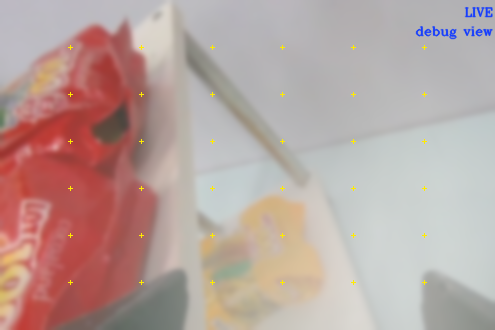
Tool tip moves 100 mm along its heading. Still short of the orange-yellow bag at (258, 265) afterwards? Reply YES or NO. YES.
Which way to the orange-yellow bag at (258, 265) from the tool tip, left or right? Left.
